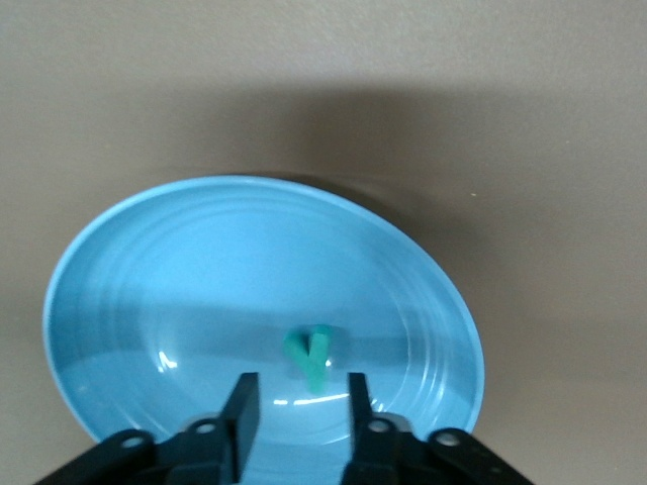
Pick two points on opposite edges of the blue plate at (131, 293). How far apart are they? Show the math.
True size ≈ 18.6 cm
Edges: (42, 330), (476, 330)
Apparent size = 476 - 42 = 434 px
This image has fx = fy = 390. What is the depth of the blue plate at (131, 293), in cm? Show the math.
Distance = focal length × true size / apparent size = 390 × 18.6 / 434 = 16.7 cm
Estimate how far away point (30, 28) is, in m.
0.147
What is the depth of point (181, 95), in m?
0.153
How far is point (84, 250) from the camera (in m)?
0.157
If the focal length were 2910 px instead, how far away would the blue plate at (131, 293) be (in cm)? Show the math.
Distance = focal length × true size / apparent size = 2910 × 18.6 / 434 = 124.7 cm
